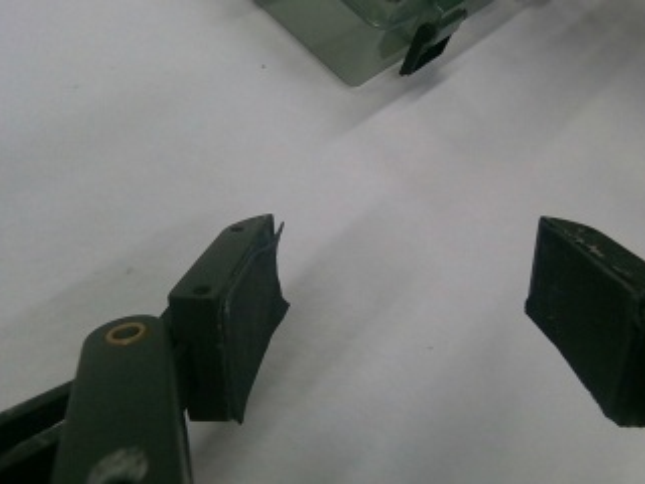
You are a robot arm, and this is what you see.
Identify whichever of the spot at pixel [246, 51] and the spot at pixel [37, 386] lies farther from the camera. Tell me briefly.
The spot at pixel [246, 51].
The spot at pixel [377, 144]: how much farther than the spot at pixel [77, 119]? Answer in a sentence.
I'd say 1.0 inches.
How far is the spot at pixel [53, 234] from the spot at pixel [246, 51]? Tell me briefly.
Somewhere around 3.8 inches.
Which is the far one, the spot at pixel [53, 234] or the spot at pixel [228, 67]? Answer in a sentence.
The farther one is the spot at pixel [228, 67].
If I'm looking through this camera, how far away is the spot at pixel [212, 430]? Tell me briefly.
Depth: 4.6 inches.
distance from the spot at pixel [212, 430] to the spot at pixel [77, 119]? Tell me briefly.
Around 4.1 inches.
